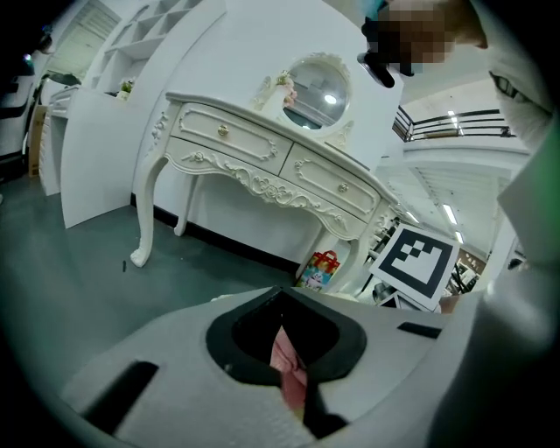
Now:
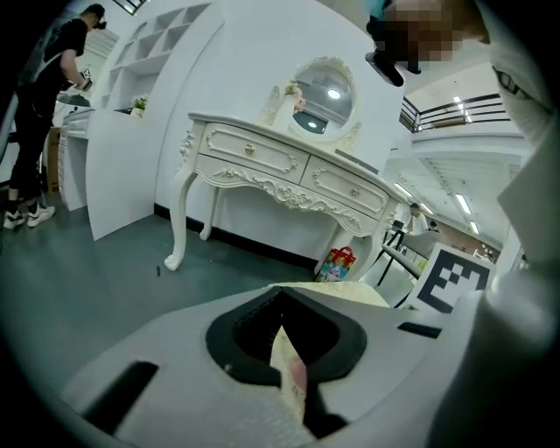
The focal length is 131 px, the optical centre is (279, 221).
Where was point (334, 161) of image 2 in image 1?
[320, 151]
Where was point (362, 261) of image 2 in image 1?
[348, 266]
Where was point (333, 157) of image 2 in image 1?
[320, 147]
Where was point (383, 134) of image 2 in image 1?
[375, 136]
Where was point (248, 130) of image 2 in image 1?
[225, 111]
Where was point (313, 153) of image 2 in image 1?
[297, 140]
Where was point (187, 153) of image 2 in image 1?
[159, 135]
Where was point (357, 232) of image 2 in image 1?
[342, 234]
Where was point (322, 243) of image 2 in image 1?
[305, 246]
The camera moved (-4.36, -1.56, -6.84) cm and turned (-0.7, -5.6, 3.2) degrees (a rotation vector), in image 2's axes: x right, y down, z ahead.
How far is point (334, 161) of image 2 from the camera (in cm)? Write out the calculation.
Same point in image 1: (320, 151)
Lens distortion: too large to triangulate
Estimated depth ≈ 42.0 cm
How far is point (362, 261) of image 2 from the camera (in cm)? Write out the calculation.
Same point in image 1: (348, 266)
Lens distortion: too large to triangulate
Estimated depth ≈ 57.3 cm
